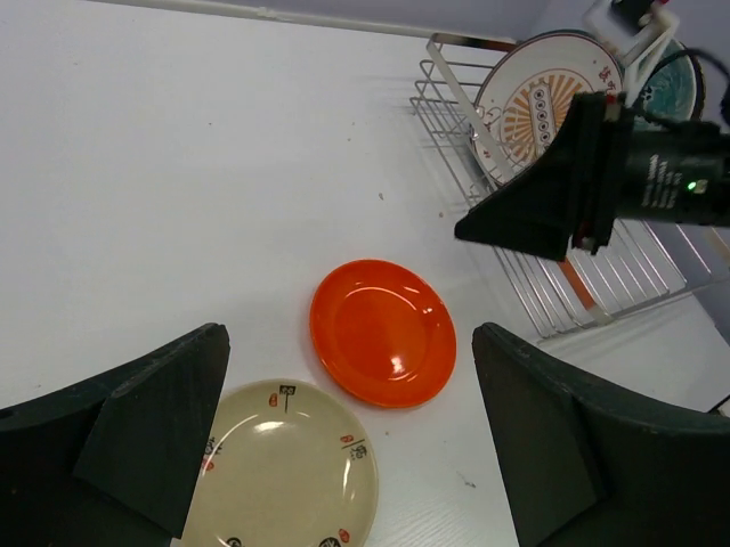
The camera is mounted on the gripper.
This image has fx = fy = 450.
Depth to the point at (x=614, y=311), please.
23.3 inches
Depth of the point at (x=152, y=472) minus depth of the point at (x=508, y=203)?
-7.9 inches
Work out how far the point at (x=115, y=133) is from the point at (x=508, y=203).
14.7 inches
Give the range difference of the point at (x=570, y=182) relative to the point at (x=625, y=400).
7.3 inches
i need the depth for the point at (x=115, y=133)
16.8 inches
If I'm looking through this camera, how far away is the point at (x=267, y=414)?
13.9 inches
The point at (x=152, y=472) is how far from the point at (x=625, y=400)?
3.9 inches
